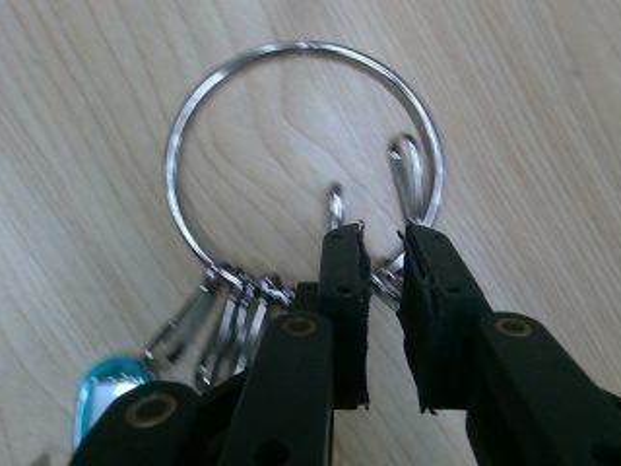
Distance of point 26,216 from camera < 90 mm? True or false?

False

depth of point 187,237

Approx. 144 mm

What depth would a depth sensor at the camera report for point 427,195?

Approx. 144 mm

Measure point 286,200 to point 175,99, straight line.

Approx. 51 mm

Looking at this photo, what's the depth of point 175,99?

Approx. 147 mm

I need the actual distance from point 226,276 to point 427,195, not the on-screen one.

Approx. 74 mm

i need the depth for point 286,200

Approx. 145 mm

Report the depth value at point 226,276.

Approx. 142 mm

